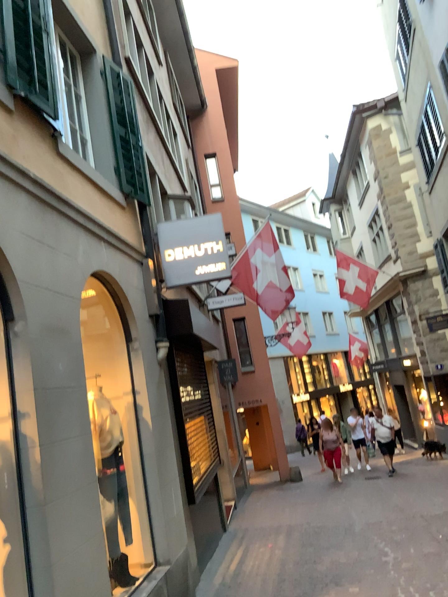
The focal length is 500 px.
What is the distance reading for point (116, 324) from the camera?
4.78m

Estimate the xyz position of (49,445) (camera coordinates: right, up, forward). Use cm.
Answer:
(-101, -90, 292)

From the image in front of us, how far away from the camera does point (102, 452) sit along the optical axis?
4309 mm

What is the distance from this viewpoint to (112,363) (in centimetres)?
475

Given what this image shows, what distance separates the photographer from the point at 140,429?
15.5ft

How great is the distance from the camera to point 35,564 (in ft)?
8.93

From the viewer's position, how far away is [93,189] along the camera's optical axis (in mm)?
4488

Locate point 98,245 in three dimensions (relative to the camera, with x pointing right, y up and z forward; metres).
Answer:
(-1.08, 0.41, 4.34)

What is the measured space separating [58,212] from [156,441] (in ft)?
7.93

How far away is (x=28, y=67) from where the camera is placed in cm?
355

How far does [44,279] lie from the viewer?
323 cm

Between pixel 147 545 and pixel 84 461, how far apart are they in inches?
61.4

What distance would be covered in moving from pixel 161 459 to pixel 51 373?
6.84 ft

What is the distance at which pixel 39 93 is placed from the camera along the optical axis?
3.59m

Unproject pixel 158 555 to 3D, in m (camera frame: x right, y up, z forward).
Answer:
(-0.57, -2.34, 4.45)
